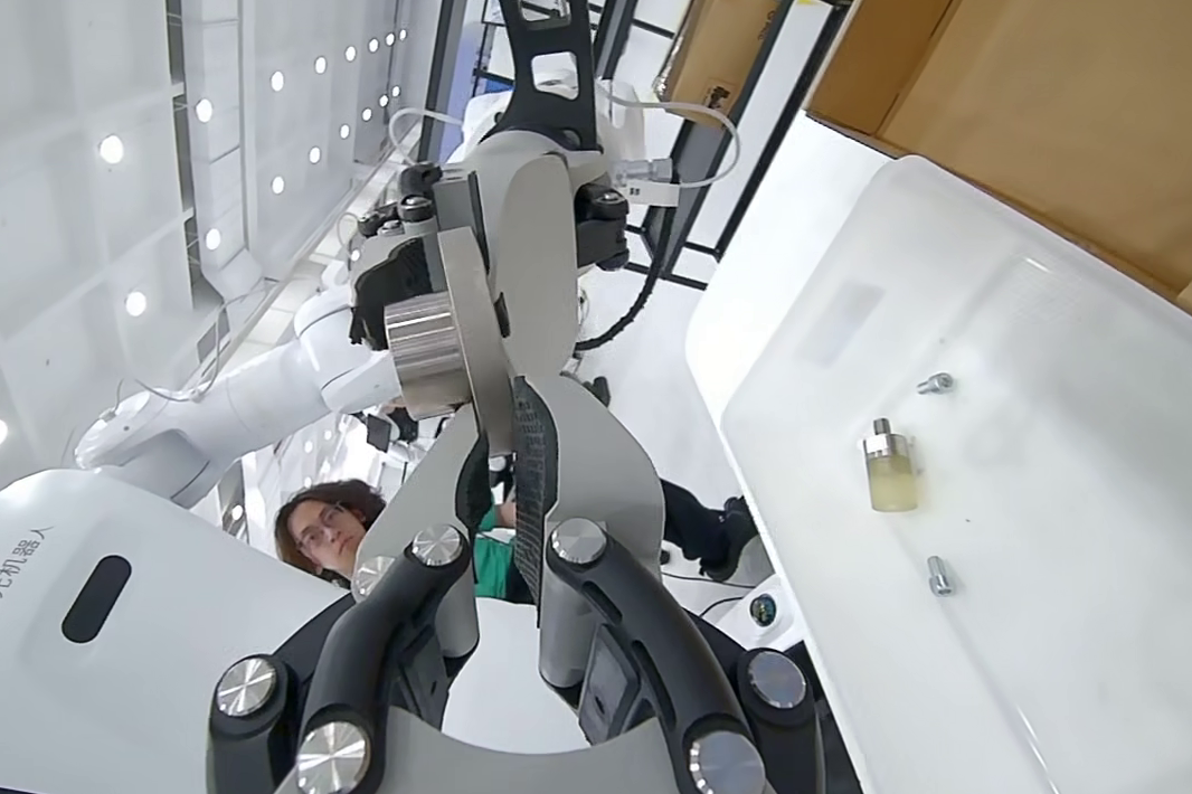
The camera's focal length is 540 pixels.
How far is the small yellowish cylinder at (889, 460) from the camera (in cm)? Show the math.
Real span ≈ 6.0 cm
Edges: (882, 419), (898, 511)
Apparent span = √((898 - 882)² + (511 - 419)²) = 93 px
Distance = focal length · real span / apparent span = 540 · 6.0 / 93 = 34.8 cm
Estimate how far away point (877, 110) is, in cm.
38.6
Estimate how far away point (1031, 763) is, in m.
0.227
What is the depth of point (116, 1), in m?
3.154
